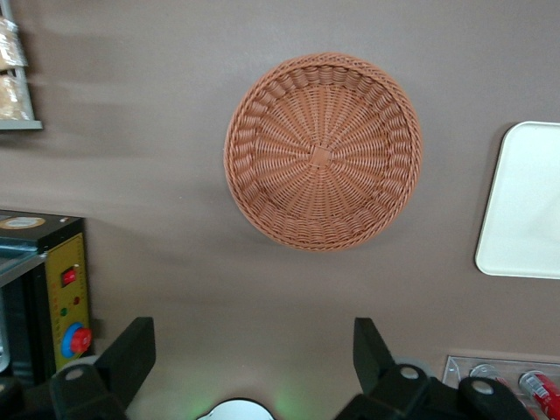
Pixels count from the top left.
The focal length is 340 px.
(1) What depth does the camera see the empty basket at (254, 157) at?
Solution: Approx. 21.7 in
(2) What depth does the camera see the tray at (525, 201) at?
Solution: Approx. 22.5 in
(3) What depth does the camera see the spot at pixel (102, 129) at?
Solution: Approx. 21.7 in
